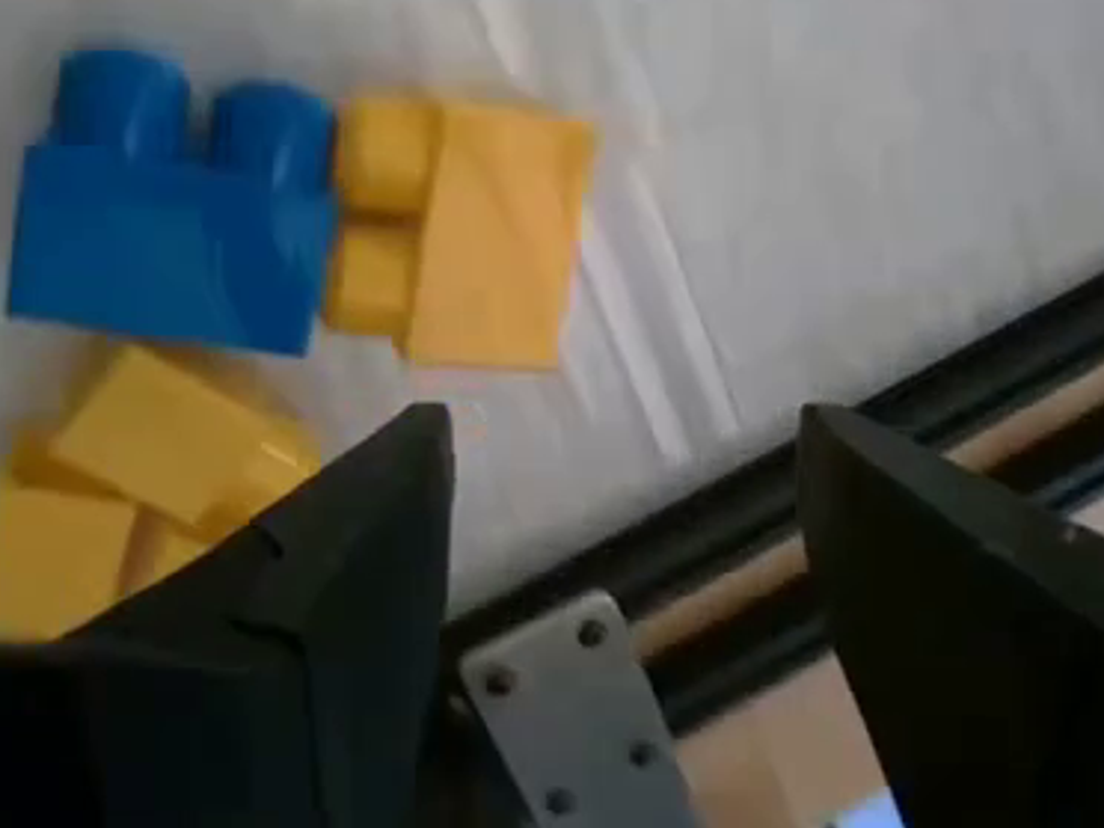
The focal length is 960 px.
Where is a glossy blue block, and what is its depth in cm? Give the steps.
Position in the image: (173, 238)
Edge pixels: (22, 174), (334, 229)
Size in pixels = √((334 - 22)² + (229 - 174)²) = 317 px
Real size ≈ 6.5 cm
Depth = focal length × real size / size in pixels = 960 × 6.5 / 317 = 19.7 cm
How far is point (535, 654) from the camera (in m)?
0.29
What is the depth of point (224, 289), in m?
0.21
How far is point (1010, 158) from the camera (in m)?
0.31
